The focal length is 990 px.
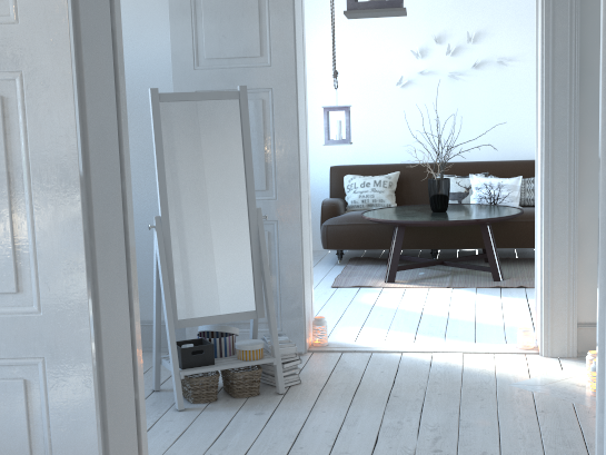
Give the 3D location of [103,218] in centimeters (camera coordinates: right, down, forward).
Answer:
(-53, -2, 259)

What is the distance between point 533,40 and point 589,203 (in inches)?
162

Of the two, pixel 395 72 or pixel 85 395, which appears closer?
pixel 85 395

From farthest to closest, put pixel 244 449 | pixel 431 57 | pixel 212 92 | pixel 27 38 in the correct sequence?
pixel 431 57
pixel 212 92
pixel 244 449
pixel 27 38

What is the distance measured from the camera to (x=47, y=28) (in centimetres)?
239

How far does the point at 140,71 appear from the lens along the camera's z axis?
18.3 ft

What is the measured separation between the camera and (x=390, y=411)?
446 centimetres

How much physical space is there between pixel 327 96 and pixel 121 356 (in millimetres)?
6929

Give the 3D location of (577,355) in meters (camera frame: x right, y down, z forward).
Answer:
(1.47, 0.69, 5.32)

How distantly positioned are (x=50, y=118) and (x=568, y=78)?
3398 mm

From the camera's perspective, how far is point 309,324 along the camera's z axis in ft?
18.7

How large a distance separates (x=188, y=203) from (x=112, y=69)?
205cm

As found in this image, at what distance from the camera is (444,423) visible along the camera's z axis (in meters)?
4.26

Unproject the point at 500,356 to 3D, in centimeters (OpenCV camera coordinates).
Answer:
(108, 70, 537)

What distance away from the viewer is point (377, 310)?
6684 mm

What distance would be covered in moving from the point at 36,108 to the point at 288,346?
8.80 ft

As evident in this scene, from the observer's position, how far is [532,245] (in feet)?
27.1

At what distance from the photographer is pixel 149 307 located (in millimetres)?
5743

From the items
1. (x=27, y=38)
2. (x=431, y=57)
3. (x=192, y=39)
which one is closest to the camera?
(x=27, y=38)

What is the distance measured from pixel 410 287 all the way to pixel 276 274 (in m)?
2.23

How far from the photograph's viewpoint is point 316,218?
376 inches

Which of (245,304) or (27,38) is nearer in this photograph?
(27,38)
